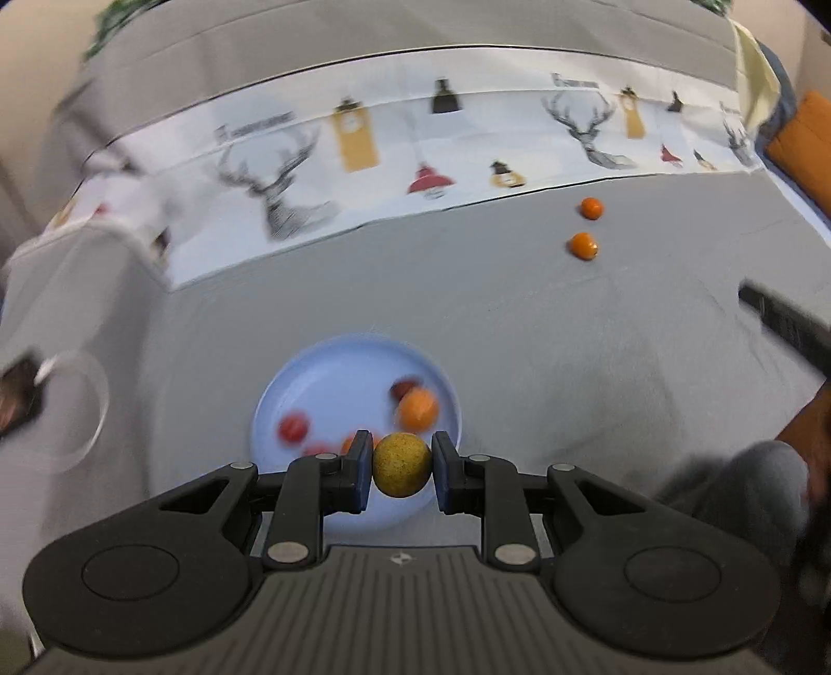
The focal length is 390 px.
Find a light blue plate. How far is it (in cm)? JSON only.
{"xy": [338, 380], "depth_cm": 39.9}
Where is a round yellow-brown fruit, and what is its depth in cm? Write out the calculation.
Position in the image: (402, 458)
Endpoints: (402, 432), (402, 497)
Apparent span = 497 - 432 = 65 px
Physical span: about 2.4 cm
Distance from the camera = focal length * physical span / apparent span = 390 * 2.4 / 65 = 14.4 cm
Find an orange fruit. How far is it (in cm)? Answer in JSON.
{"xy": [419, 406], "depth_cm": 34.9}
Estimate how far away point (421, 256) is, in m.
0.513
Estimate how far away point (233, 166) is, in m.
0.540
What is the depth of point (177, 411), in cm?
39.2
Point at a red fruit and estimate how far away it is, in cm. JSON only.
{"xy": [292, 427], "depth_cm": 35.1}
